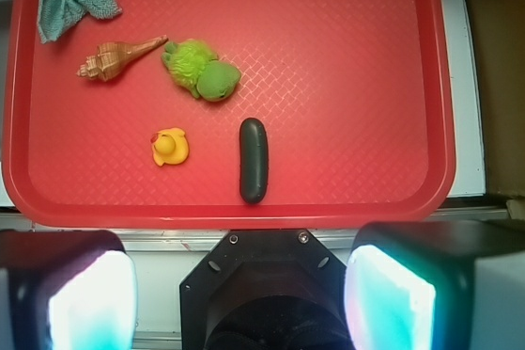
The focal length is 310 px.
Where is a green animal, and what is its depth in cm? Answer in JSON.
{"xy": [194, 66], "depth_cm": 25.9}
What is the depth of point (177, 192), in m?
0.28
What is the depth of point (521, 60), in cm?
23.0
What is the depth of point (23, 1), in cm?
29.2
